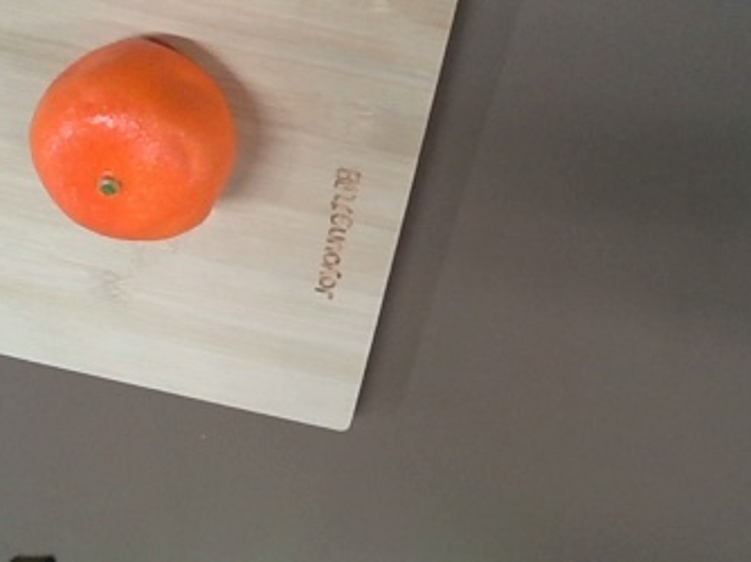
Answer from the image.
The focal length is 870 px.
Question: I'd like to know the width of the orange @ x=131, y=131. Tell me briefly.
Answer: My estimate is 7.1 cm.

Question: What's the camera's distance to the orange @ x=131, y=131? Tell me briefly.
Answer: Close to 30.5 cm.

